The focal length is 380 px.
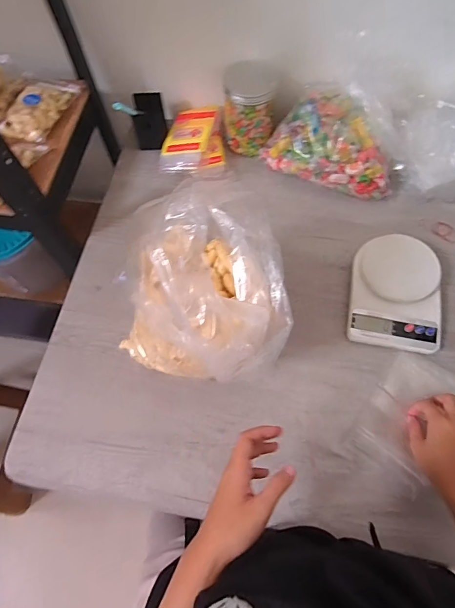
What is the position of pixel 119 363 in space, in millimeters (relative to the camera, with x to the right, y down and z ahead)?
(-163, 90, 576)

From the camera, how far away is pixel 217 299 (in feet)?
1.370

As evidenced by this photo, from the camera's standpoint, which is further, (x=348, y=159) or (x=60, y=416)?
(x=348, y=159)

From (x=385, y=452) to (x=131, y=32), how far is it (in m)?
0.776

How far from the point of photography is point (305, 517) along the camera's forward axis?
0.484m

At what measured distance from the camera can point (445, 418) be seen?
457 mm

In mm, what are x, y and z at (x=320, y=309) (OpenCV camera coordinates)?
(142, 8, 587)

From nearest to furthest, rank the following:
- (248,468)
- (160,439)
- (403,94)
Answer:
(248,468) → (160,439) → (403,94)

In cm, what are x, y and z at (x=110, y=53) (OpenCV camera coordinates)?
(-21.0, -45.0, 68.3)

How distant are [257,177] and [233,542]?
583 mm

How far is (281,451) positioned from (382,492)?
0.440 ft

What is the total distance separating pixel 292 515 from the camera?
482mm

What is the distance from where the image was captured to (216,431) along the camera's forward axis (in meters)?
0.527

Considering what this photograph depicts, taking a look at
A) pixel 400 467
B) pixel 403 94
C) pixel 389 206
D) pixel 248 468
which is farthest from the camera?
pixel 389 206

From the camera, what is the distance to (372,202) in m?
0.696

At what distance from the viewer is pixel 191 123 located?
0.736 m

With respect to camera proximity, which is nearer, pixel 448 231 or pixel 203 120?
pixel 448 231

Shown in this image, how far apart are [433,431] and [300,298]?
0.242 m

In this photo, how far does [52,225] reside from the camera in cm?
62.7

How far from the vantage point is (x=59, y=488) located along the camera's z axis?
0.517m

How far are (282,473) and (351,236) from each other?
438 mm

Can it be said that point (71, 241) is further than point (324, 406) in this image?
Yes

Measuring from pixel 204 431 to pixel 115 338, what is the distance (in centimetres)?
20.1
